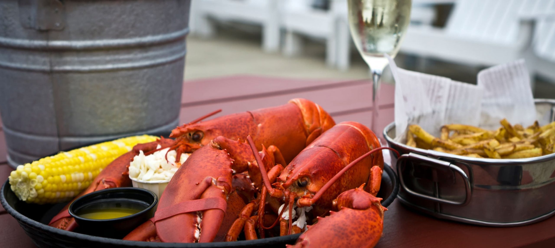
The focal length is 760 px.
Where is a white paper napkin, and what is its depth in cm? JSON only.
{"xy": [462, 99], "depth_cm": 80.4}
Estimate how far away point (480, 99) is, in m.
0.808
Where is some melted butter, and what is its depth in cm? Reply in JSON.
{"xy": [107, 213], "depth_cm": 65.9}
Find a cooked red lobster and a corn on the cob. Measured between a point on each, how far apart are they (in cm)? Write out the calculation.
Cooked red lobster: pixel (236, 127), depth ≈ 75.5 cm
Corn on the cob: pixel (67, 170), depth ≈ 70.7 cm
Offset across the image ≈ 15.8 cm
Depth offset = 75.5 - 70.7 = 4.8 cm
Total distance = √(offset across the image² + depth offset²) = √(15.8² + 4.8²) = 16.5 cm
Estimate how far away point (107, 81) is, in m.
0.779
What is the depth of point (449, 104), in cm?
80.2
